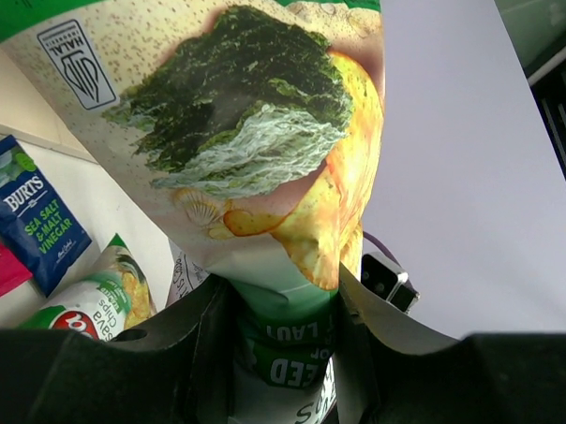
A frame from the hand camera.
Quick one: the spot at pixel (519, 77) nearer the lens than the spot at pixel (557, 60)? Return a boolean.
true
Quick one: the spot at pixel (511, 124) nearer the lens than the spot at pixel (275, 389)? Return a boolean.
false
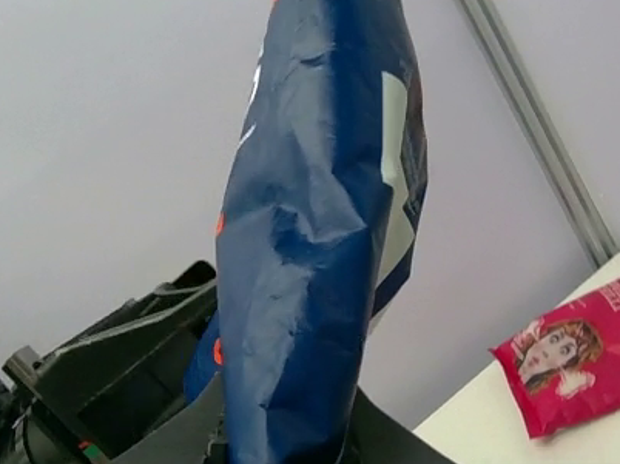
Quick one: the spot at pixel (62, 22) nearer the lens than the spot at pixel (417, 11)? Return a boolean.
true
Quick one: the spot at pixel (273, 262) nearer the lens than the spot at pixel (509, 272)? Return a boolean.
true
